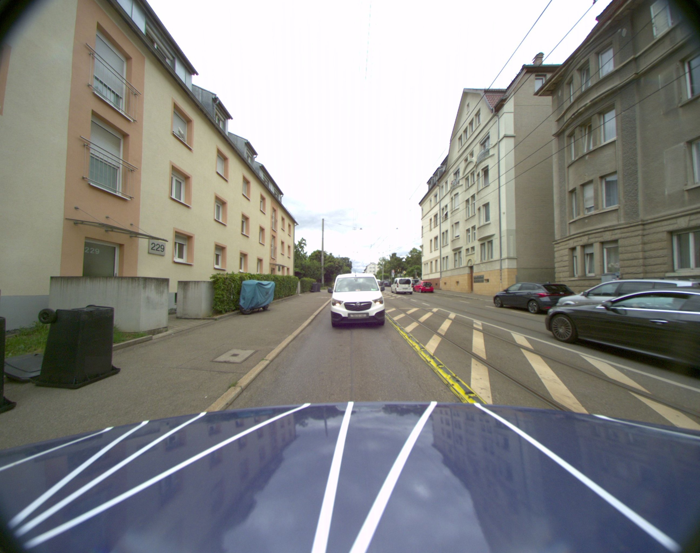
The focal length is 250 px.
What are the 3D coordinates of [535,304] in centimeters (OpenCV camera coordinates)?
(828, 114, 1103)

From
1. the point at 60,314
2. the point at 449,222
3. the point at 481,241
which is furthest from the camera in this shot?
the point at 449,222

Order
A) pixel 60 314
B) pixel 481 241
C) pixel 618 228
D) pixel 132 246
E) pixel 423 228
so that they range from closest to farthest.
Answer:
pixel 60 314 < pixel 132 246 < pixel 618 228 < pixel 481 241 < pixel 423 228

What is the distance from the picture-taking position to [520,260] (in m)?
19.0

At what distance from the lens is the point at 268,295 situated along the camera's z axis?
10612 millimetres

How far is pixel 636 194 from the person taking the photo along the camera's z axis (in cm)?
1067

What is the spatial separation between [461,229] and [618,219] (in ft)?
51.7

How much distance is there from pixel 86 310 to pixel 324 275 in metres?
30.8

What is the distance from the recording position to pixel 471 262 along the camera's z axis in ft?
81.5

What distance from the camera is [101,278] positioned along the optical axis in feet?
25.5

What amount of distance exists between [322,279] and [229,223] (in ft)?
76.4

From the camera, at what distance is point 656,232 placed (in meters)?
10.1

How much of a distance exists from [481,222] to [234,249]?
69.0ft

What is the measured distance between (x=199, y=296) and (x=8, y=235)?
397cm

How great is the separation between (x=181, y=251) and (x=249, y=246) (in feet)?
21.6

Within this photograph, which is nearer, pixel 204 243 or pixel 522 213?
pixel 204 243

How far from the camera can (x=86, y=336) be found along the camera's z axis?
329cm

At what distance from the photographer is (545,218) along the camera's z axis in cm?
1912

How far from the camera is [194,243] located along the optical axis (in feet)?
37.4

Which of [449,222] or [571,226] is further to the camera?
[449,222]

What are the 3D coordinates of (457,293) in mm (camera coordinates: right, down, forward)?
(11387, 1563, 26437)

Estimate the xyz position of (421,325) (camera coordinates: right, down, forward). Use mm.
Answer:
(2611, 1712, 9165)

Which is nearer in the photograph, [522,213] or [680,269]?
[680,269]
